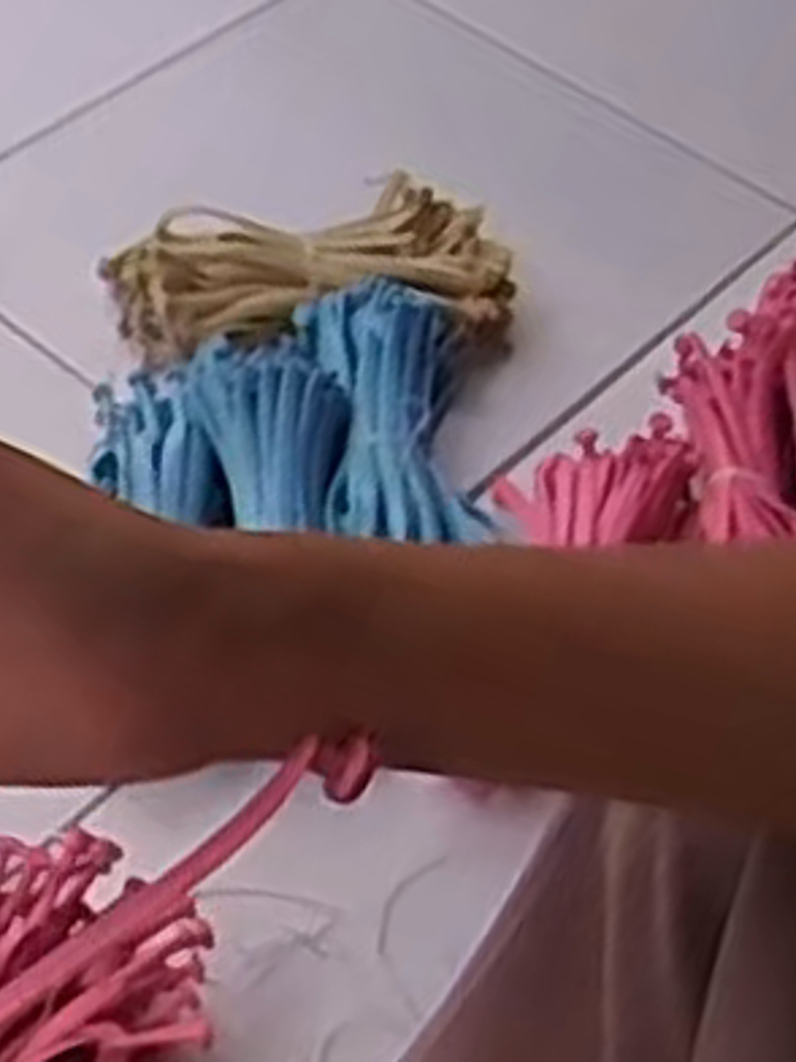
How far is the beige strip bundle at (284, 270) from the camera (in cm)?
101.8
